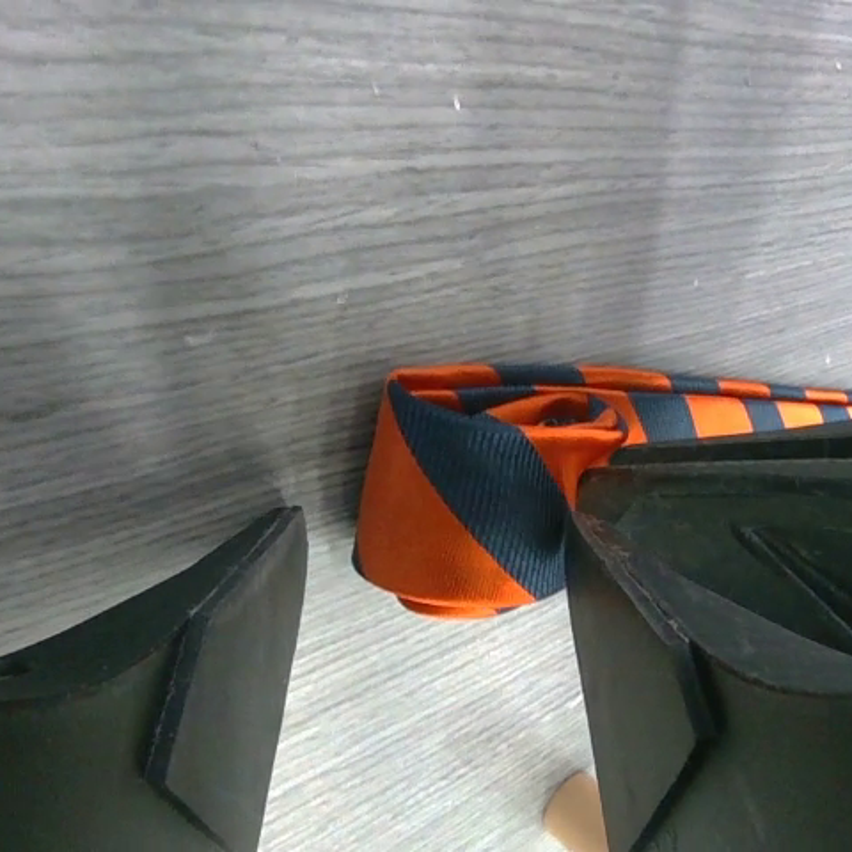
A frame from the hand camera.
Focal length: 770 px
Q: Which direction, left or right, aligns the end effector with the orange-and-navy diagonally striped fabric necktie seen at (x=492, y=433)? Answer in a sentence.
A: In this image, the orange-and-navy diagonally striped fabric necktie seen at (x=492, y=433) sits on the gripper's right.
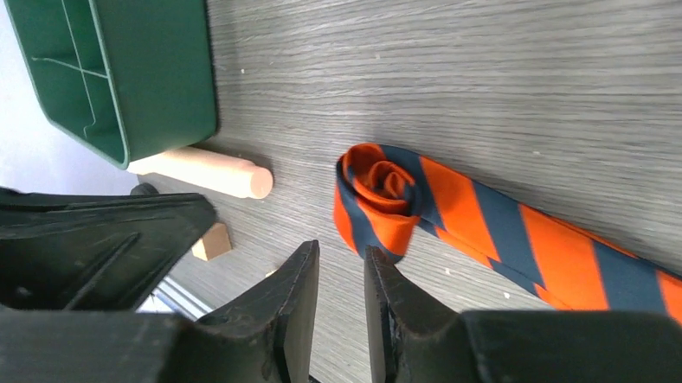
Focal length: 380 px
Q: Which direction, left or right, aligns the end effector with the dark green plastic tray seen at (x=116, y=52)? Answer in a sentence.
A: In this image, the dark green plastic tray seen at (x=116, y=52) sits on the gripper's left.
